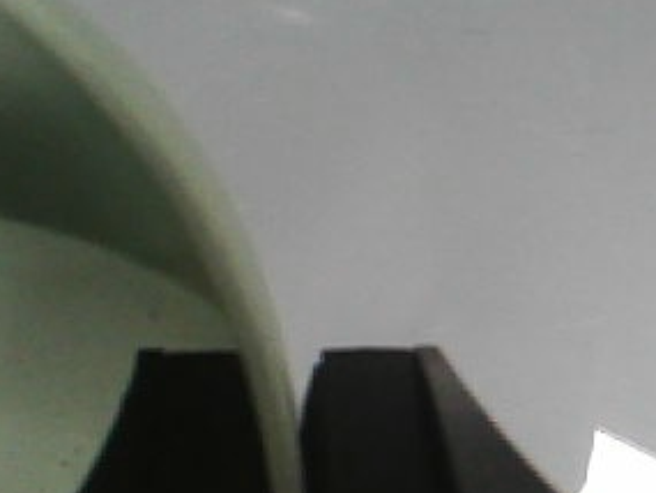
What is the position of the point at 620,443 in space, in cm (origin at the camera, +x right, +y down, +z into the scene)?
(5.8, 3.9, 23.7)

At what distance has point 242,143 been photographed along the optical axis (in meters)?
0.238

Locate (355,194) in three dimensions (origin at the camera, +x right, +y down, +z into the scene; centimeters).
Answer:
(0.6, -1.1, 23.6)

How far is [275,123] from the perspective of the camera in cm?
23.6

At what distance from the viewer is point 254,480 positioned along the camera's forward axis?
0.095m

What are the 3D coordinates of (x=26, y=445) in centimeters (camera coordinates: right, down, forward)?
(-4.4, 2.9, 16.6)

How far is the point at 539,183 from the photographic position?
0.231 m

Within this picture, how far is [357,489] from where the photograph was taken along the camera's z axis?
97 mm

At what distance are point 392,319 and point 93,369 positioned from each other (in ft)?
0.286

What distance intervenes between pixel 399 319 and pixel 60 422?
9.1 cm

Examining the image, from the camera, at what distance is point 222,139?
238 millimetres

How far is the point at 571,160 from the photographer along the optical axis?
23.0cm

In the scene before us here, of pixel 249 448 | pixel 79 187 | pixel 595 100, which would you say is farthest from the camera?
pixel 595 100

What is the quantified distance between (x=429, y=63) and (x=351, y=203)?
3.3 cm

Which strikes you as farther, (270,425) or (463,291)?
(463,291)

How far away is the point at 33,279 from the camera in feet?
0.549

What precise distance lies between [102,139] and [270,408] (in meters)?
0.142

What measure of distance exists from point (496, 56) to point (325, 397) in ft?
0.440

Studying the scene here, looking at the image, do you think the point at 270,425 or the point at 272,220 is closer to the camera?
the point at 270,425

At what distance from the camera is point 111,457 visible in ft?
0.322

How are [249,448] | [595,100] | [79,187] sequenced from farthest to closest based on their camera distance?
[595,100] > [79,187] > [249,448]

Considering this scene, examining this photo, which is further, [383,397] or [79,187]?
[79,187]
